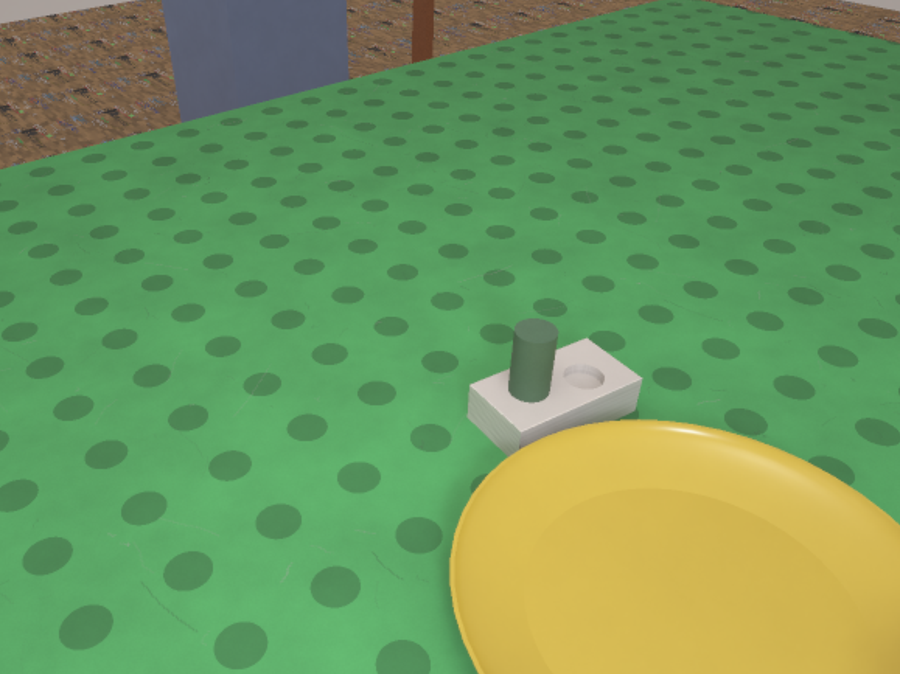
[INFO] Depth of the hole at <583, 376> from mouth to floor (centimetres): 0.6
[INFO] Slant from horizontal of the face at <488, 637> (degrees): 26
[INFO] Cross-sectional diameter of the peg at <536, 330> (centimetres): 2.1
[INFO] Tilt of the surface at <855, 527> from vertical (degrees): 62
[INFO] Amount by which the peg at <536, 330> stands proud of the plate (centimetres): 3.6
